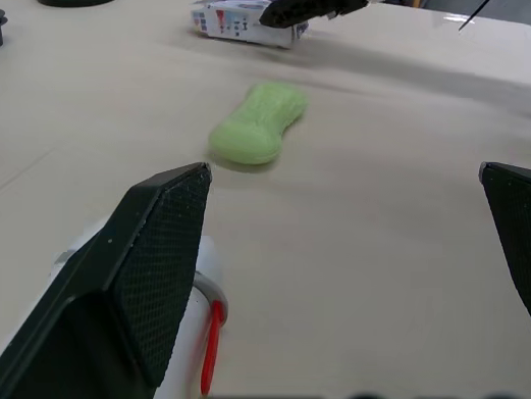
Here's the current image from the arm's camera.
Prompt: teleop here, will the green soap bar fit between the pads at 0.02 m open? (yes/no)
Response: no

